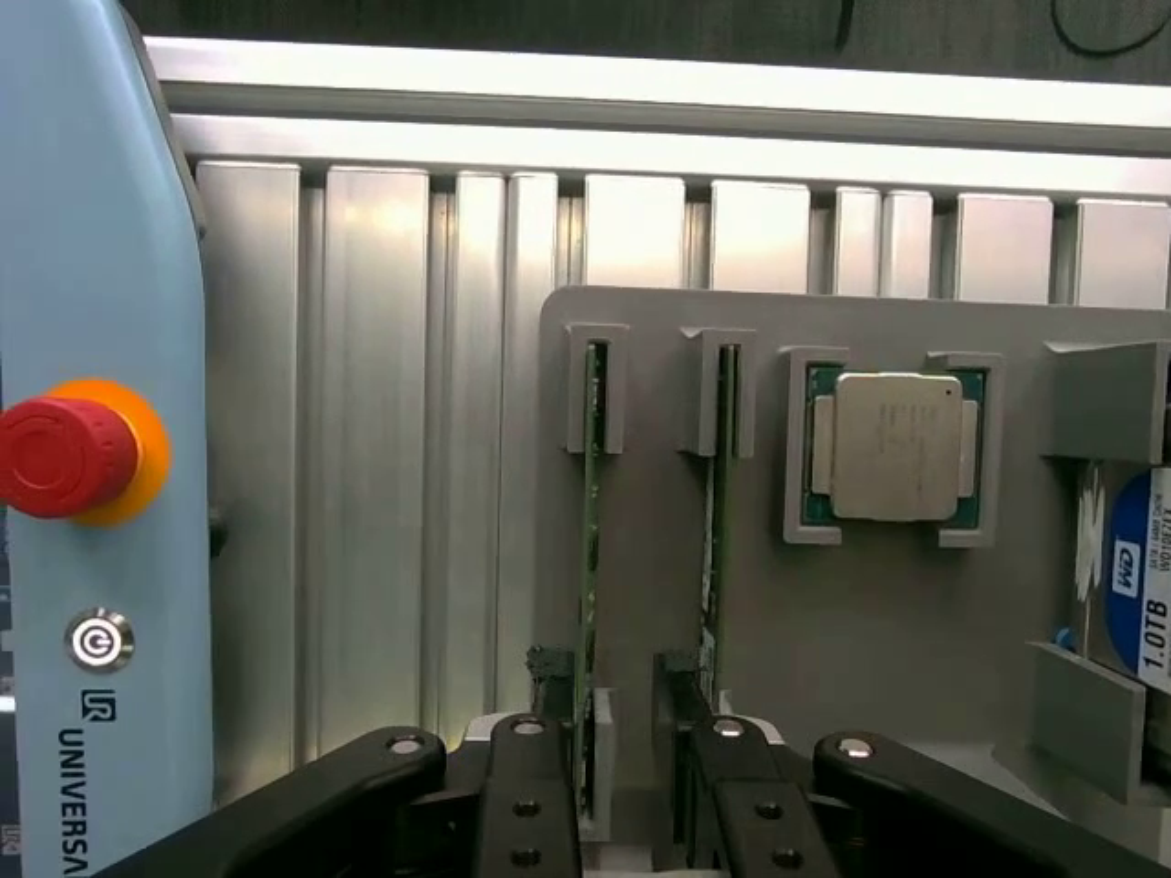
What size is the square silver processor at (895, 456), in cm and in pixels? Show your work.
True span ≈ 4.3 cm
Endpoints: (893, 521), (899, 374)
Span in the image = √((899 - 893)² + (521 - 374)²) = 147 px
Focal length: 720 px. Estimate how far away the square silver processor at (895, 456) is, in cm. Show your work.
Distance = focal length · true span / span in the image = 720 · 4.3 / 147 = 21.1 cm
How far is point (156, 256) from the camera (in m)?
0.181
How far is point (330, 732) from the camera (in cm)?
22.7
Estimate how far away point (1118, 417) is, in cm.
19.8
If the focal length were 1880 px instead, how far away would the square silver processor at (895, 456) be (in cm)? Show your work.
Distance = focal length · true span / span in the image = 1880 · 4.3 / 147 = 55.0 cm
